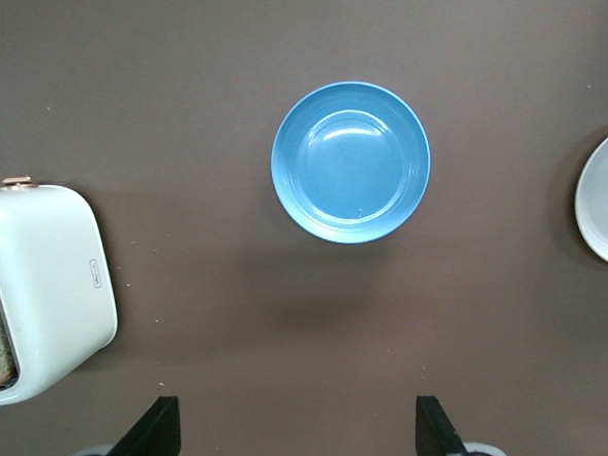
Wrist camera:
With col = 1 - int(2 * x / width), which index would the white toaster get, column 1 or column 0?
column 1
If you ran np.flipud on the photo, which side would the white toaster appear on, right or left?
left
